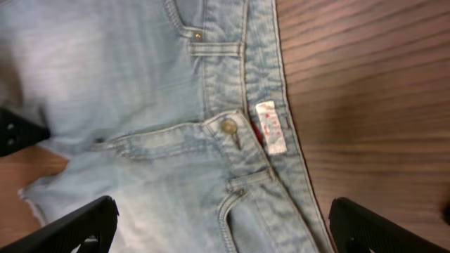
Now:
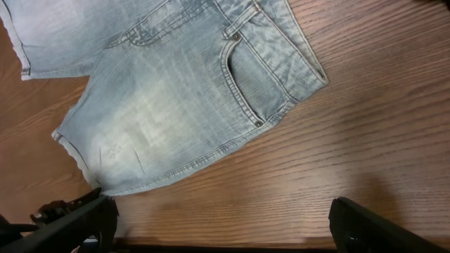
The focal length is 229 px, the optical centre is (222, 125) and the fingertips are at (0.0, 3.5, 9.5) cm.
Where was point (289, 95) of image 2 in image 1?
out of view
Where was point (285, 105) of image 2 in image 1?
out of view
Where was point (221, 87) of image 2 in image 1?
[214, 237]
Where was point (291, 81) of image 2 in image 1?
out of view
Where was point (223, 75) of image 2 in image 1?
[220, 227]
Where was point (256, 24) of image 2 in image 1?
[267, 191]
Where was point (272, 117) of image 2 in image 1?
out of view
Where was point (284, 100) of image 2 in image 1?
out of view
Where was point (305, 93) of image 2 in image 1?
out of view
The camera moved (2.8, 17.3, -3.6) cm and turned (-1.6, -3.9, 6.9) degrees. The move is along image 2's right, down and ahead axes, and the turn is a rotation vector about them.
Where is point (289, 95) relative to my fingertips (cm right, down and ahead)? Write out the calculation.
Match in image 1: out of view, so can't triangulate
Estimated depth ≈ 26.2 cm
Right of the camera = (x - centre x) × depth / focal length = (289 - 222) × 26.2 / 229 = 7.7 cm
Down from the camera = (y - centre y) × depth / focal length = (95 - 125) × 26.2 / 229 = -3.4 cm
From the fingertips = (right, down, depth) - fingertips = (7.7, -3.4, 26.2) - (0.0, 3.5, 9.5) = (7.7, -6.9, 16.7) cm
If I closed now, would that point be between the fingertips? no
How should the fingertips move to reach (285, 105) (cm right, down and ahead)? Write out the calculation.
Match in image 1: out of view, so can't triangulate
Estimated depth ≈ 27.0 cm
Right of the camera = (x - centre x) × depth / focal length = (285 - 222) × 27.0 / 229 = 7.4 cm
Down from the camera = (y - centre y) × depth / focal length = (105 - 125) × 27.0 / 229 = -2.4 cm
From the fingertips = (right, down, depth) - fingertips = (7.4, -2.4, 27.0) - (0.0, 3.5, 9.5) = (7.4, -5.9, 17.5) cm
If I closed now, would that point be between the fingertips? no
